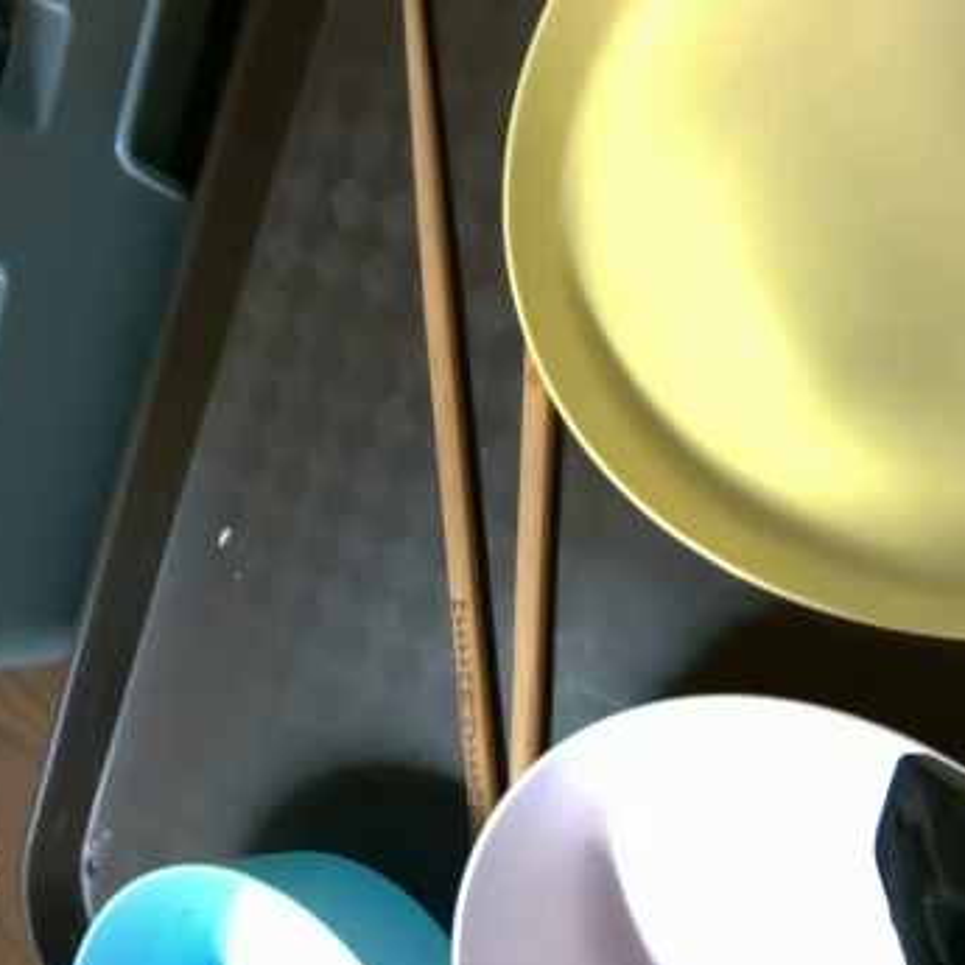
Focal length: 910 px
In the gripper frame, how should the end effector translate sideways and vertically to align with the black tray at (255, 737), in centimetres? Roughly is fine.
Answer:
left: 5; down: 10
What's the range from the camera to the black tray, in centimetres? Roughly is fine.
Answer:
27
